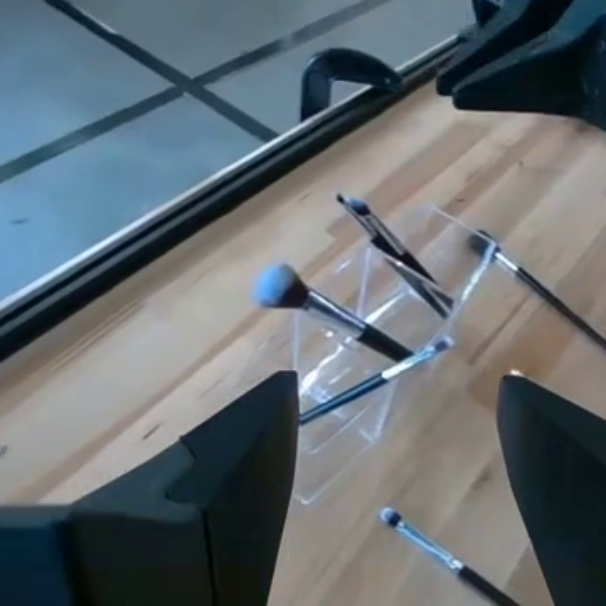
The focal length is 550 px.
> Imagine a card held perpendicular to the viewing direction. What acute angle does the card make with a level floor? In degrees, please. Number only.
38
